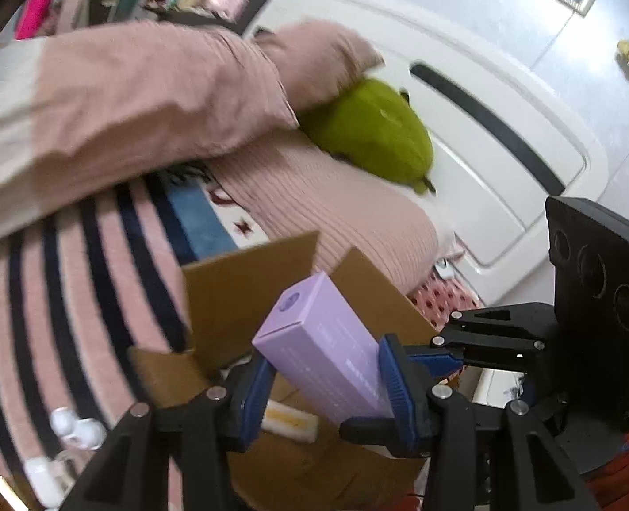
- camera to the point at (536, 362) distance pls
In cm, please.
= 9.3
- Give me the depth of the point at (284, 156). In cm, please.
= 50.6
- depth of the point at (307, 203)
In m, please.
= 0.445
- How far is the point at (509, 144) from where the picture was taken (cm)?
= 50.5
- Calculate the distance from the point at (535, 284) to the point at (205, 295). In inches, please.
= 32.2
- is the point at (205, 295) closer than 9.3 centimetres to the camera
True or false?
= false
